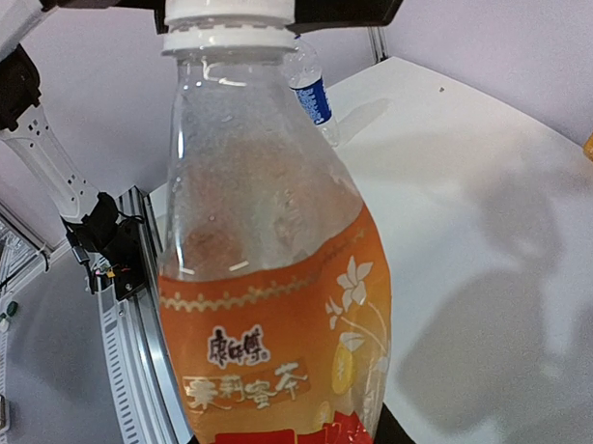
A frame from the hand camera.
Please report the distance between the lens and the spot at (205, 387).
4.9 centimeters
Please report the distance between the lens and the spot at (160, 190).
67.8 centimeters
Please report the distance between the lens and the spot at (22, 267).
67.3 centimeters
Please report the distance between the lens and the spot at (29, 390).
42.9 centimeters
